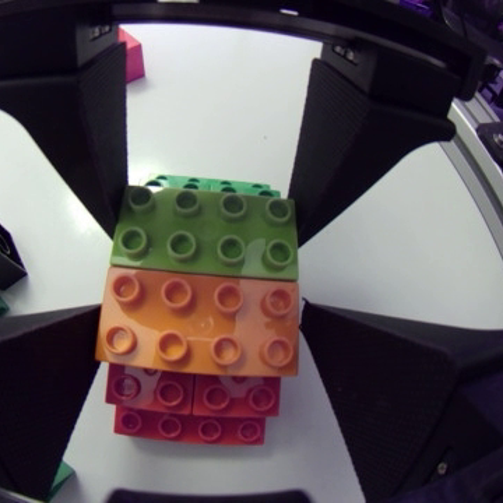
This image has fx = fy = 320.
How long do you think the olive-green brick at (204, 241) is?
6.2cm.
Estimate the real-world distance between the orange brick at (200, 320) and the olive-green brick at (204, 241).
2.6cm.
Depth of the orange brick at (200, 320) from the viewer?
9.3cm.
